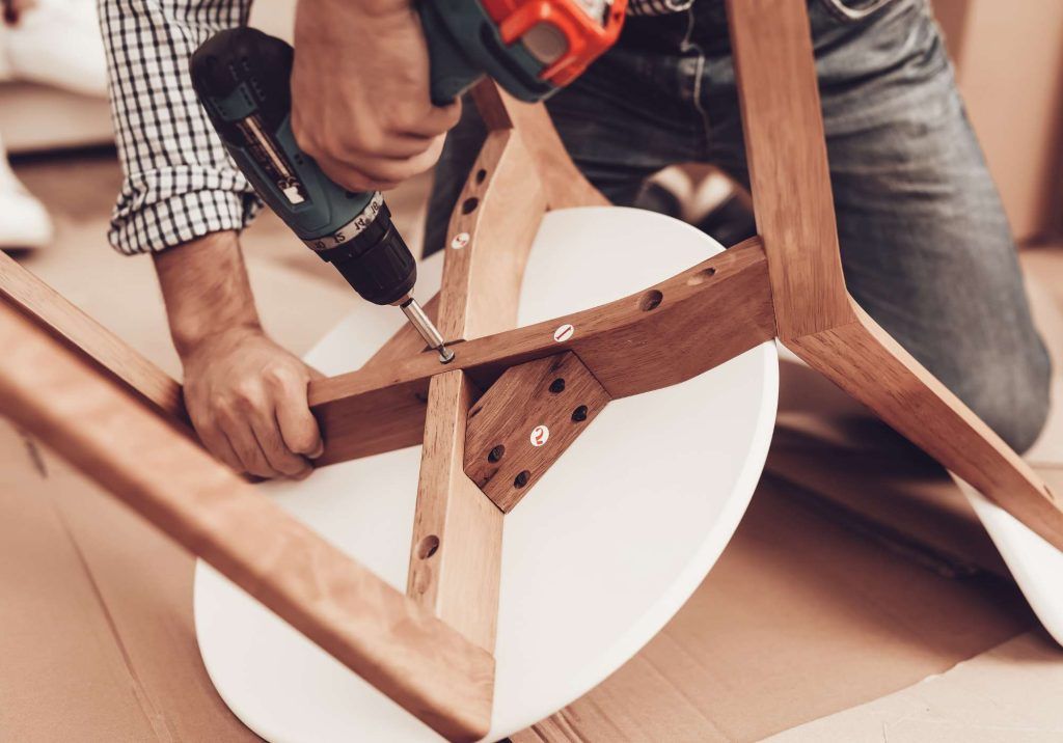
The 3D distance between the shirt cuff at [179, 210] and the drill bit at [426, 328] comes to nine inches.
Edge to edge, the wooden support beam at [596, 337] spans two inches.
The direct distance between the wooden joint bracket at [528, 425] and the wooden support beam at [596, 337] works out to three inches.
